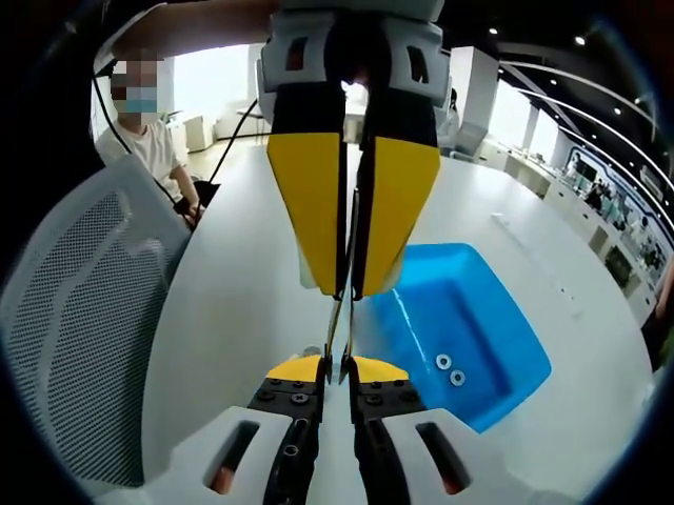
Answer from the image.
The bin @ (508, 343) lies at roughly 15cm from the camera.
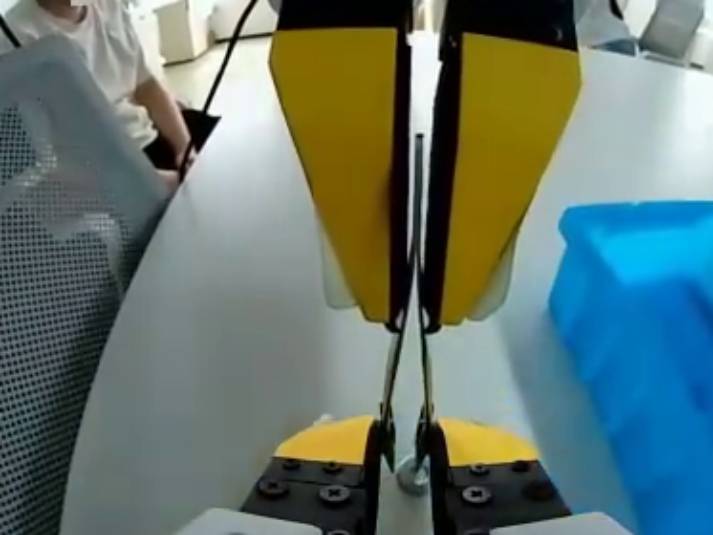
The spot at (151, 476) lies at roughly 13cm from the camera.
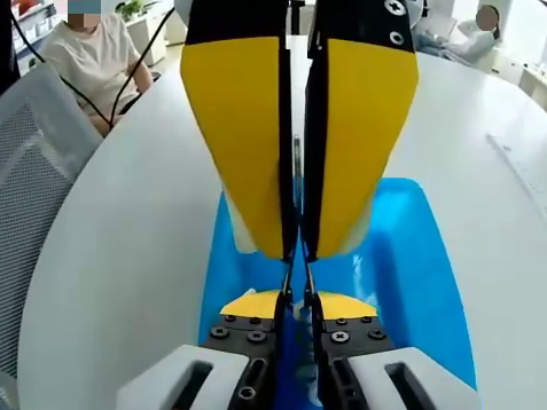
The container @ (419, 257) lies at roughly 12cm from the camera.
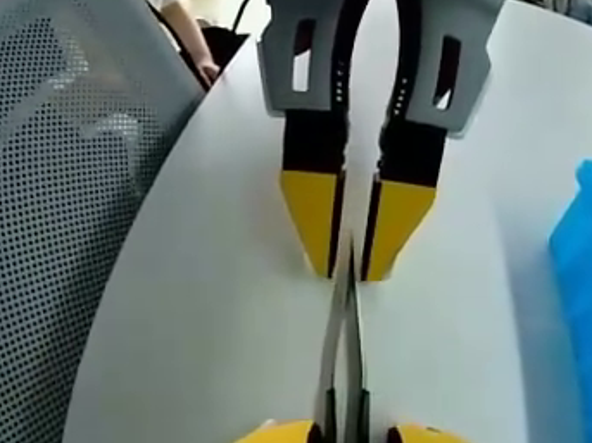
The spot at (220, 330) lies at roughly 14cm from the camera.
